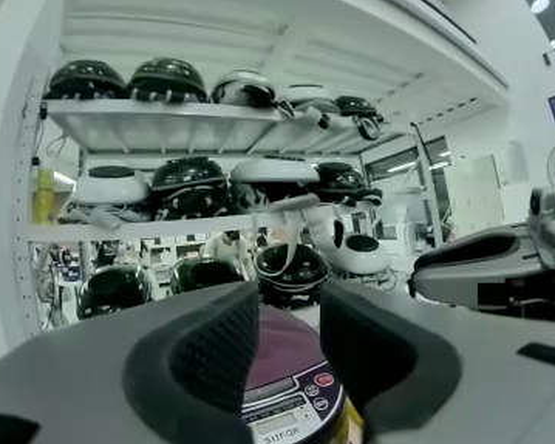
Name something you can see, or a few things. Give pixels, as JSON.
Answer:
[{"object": "cooker", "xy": [288, 407]}]

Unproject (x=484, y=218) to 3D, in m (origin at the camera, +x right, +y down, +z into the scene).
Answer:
(3.286, 0.115, 3.031)

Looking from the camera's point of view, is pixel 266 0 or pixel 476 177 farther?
pixel 476 177

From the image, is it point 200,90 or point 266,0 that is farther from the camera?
point 266,0

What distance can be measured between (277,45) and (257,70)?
407 millimetres

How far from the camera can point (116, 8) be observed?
0.97 metres

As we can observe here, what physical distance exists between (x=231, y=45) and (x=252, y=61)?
28.7 cm

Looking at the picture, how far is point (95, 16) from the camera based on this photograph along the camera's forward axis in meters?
0.98

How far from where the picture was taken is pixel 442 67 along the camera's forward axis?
65.49 inches

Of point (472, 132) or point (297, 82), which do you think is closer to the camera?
point (297, 82)

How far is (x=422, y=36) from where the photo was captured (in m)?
1.30

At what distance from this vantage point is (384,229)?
5373 mm

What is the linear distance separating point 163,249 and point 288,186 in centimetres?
468.6

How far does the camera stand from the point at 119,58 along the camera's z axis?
57.27 inches

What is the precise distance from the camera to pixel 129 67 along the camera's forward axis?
62.94 inches

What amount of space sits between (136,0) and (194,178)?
1.44 metres

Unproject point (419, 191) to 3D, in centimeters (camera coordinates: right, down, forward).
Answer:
(82.8, -15.2, 122.8)

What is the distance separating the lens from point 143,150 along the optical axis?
115.8 centimetres
